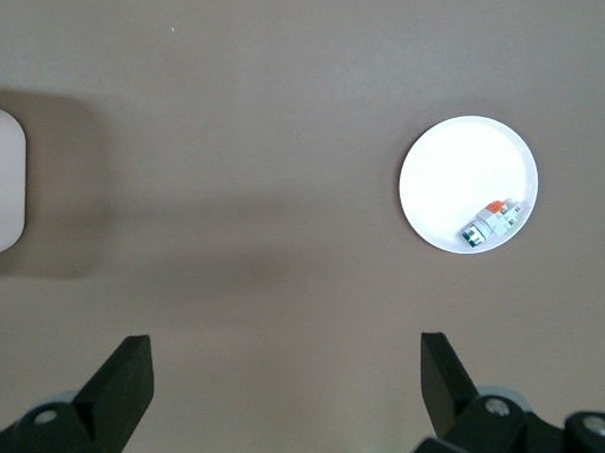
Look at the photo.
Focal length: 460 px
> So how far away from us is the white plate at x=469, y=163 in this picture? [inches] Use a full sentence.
The white plate at x=469, y=163 has a depth from the camera of 24.2 in.
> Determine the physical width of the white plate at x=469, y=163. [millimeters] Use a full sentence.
To fit around the white plate at x=469, y=163, the fingers should spread 183 mm.
